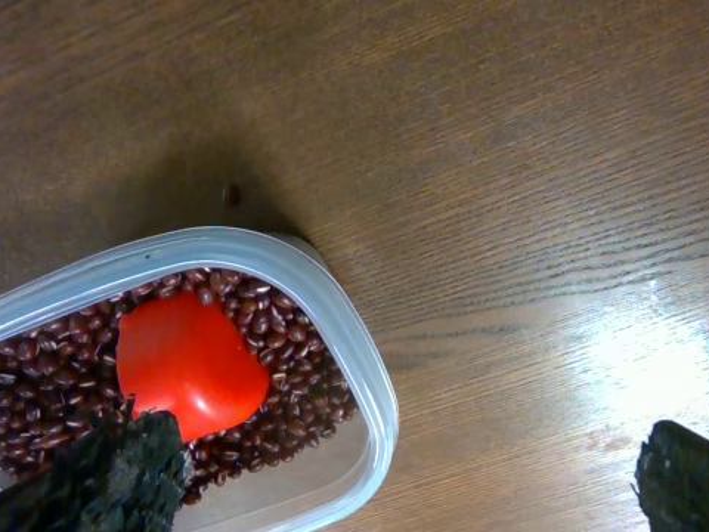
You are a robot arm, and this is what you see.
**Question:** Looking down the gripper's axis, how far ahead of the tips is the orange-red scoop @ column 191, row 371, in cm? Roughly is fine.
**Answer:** 7 cm more.

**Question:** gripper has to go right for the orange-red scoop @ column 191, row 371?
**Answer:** no

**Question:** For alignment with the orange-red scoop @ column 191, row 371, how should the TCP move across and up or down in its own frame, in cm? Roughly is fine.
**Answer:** It's 8 cm to the left and 3 cm down.

